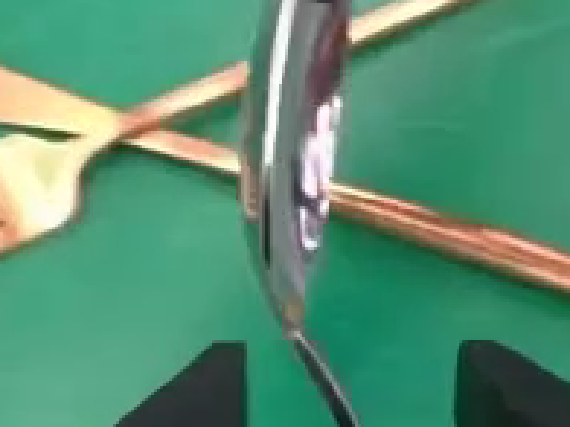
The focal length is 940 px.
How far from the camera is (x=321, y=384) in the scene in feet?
0.58

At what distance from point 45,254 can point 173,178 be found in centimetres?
3.2

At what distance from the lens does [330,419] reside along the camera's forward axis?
179 millimetres

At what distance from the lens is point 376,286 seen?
7.70 inches

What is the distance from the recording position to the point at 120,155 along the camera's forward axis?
20.4 centimetres

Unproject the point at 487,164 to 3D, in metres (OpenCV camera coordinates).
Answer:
(0.046, -0.011, 0.218)

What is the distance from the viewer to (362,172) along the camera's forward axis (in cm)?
21.1

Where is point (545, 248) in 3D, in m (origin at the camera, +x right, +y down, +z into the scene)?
(0.055, 0.008, 0.202)

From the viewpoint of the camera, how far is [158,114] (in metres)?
0.21

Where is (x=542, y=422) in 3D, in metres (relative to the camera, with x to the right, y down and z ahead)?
(0.023, 0.018, 0.083)

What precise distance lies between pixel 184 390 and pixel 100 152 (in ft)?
0.39

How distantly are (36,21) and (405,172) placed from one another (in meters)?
0.09

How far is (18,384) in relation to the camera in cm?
17.4

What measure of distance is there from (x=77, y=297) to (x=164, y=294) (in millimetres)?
17

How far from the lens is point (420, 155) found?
0.22 metres

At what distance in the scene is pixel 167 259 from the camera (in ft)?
0.63
